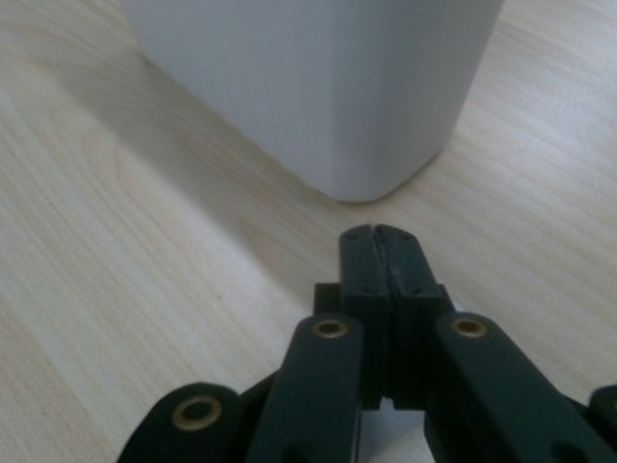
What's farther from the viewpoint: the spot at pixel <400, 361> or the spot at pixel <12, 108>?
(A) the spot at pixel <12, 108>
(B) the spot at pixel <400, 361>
(A)
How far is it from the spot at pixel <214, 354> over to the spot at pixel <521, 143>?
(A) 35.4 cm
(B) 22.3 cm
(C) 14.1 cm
(C)
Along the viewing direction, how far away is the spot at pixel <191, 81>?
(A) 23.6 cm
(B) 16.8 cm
(B)
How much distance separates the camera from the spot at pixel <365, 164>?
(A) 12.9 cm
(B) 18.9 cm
(A)
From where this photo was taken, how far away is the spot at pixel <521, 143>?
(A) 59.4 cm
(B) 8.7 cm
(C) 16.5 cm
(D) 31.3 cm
(C)
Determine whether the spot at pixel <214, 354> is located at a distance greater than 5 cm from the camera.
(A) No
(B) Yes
(B)
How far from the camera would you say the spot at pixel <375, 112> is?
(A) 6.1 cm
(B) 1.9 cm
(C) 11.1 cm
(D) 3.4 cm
(C)
